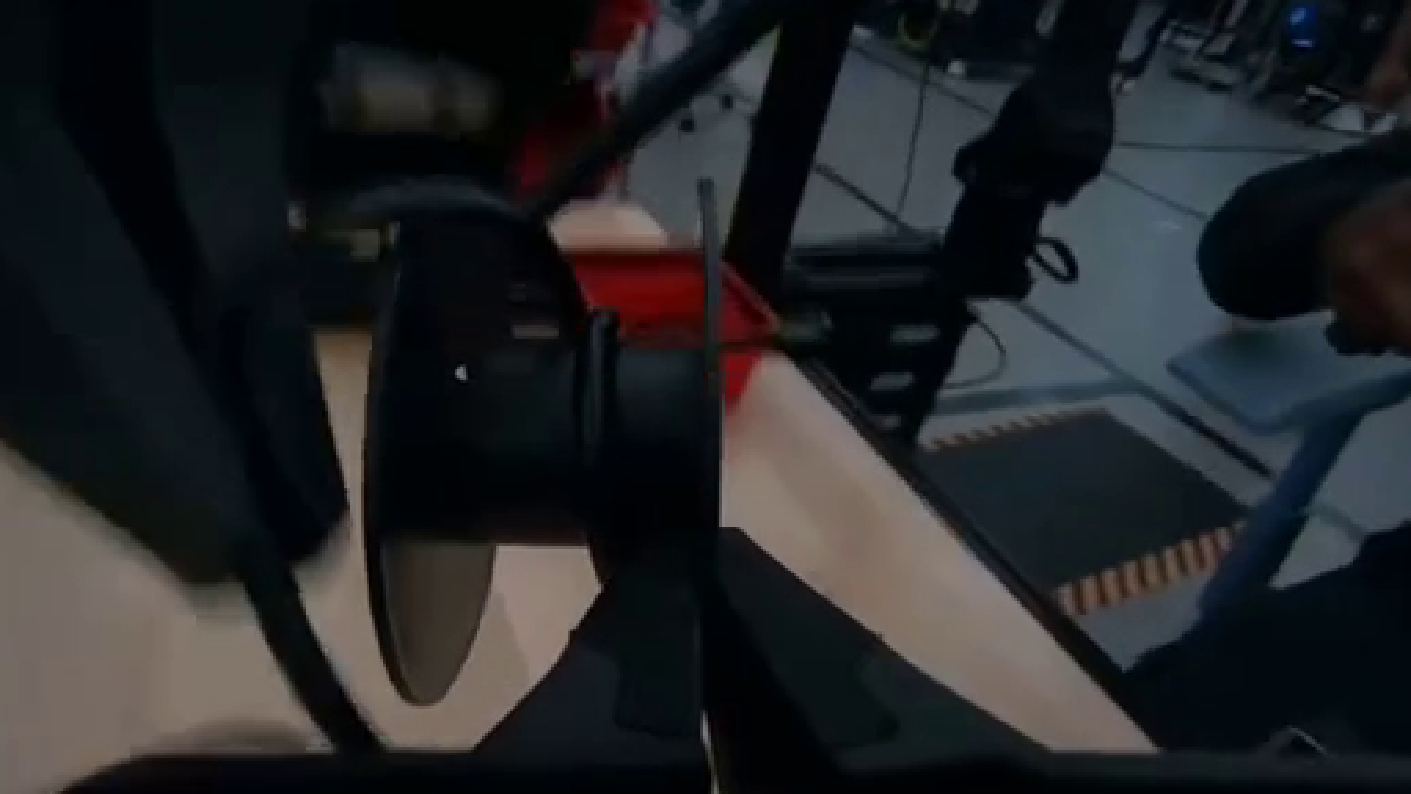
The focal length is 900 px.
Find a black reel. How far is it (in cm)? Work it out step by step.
Pixel: (544, 428)
Endpoints: (364, 449), (721, 416)
Size in pixels = sqrt((721 - 364)**2 + (449 - 416)**2) = 359 px
Physical size ~ 4.5 cm
Distance = focal length * physical size / size in pixels = 900 * 4.5 / 359 = 11.3 cm
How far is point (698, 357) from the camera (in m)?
0.12
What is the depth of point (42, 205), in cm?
8.6
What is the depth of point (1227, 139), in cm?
464.6
